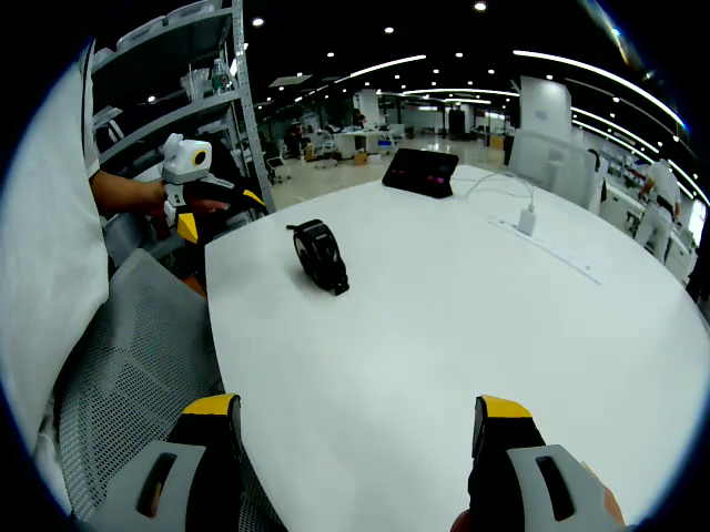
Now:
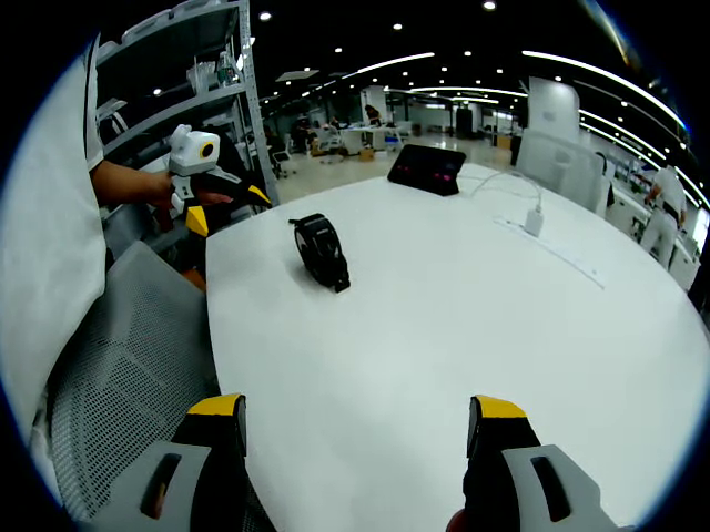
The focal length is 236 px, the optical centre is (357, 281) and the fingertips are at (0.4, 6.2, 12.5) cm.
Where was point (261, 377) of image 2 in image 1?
[261, 378]
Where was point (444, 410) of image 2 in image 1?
[444, 411]
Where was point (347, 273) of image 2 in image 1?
[346, 276]
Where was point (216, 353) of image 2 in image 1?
[220, 357]
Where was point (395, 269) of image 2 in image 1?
[392, 272]
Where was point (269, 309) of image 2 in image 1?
[268, 313]
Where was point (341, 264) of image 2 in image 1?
[339, 267]
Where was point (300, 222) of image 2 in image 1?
[298, 227]
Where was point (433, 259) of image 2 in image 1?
[429, 261]
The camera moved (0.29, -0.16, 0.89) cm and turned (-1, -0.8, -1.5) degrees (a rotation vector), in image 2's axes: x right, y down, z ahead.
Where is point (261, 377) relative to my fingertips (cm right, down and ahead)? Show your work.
In image 1: (261, 378)
Lens distortion: too large to triangulate
Estimated depth: about 21.6 cm
Right of the camera: about -10.0 cm
Down from the camera: about 10.0 cm
From the fingertips = (right, down, depth) - fingertips = (-10.0, 10.0, 21.6) - (0.4, 6.2, 12.5) = (-10.4, 3.8, 9.1) cm
Would closing now pinch that exact spot? no
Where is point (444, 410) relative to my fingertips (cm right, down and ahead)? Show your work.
In image 1: (444, 411)
Lens distortion: too large to triangulate
Estimated depth: about 17.0 cm
Right of the camera: about 7.4 cm
Down from the camera: about 11.1 cm
From the fingertips = (right, down, depth) - fingertips = (7.4, 11.1, 17.0) - (0.4, 6.2, 12.5) = (7.0, 4.9, 4.5) cm
Would closing now pinch that exact spot? no
